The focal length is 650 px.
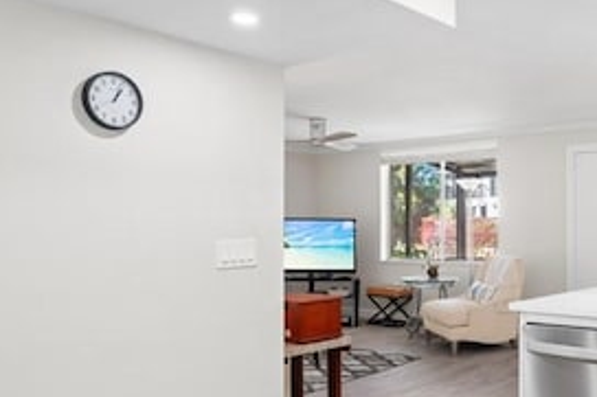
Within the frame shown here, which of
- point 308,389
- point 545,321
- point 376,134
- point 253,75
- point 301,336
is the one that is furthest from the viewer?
point 376,134

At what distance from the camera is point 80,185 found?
2.69m

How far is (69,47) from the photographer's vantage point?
8.80 feet

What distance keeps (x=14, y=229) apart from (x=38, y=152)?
0.29 metres

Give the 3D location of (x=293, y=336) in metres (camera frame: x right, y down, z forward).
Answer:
(-0.01, 0.83, 3.89)

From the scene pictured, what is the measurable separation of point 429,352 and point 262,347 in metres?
3.52

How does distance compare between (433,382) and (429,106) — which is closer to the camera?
(433,382)

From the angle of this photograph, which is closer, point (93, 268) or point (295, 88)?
point (93, 268)

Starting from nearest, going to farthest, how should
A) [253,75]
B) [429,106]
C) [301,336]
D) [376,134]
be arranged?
[253,75] < [301,336] < [429,106] < [376,134]

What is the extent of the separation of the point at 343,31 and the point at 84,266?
138 centimetres

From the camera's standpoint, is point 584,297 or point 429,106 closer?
point 584,297

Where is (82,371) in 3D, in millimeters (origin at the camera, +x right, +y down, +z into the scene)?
(-787, 665, 2653)

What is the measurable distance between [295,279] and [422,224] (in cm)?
184

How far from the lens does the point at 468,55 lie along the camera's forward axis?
413cm

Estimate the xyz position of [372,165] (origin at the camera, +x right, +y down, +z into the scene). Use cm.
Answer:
(103, -44, 872)

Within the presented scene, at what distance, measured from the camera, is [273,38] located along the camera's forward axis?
2.92 meters

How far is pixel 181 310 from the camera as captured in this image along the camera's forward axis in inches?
116

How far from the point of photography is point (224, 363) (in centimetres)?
308

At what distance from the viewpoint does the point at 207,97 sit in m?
3.09

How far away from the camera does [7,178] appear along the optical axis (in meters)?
2.52

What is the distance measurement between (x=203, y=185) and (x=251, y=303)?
0.61 meters

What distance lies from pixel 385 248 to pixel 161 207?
6059 mm

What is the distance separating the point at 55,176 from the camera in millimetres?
2630
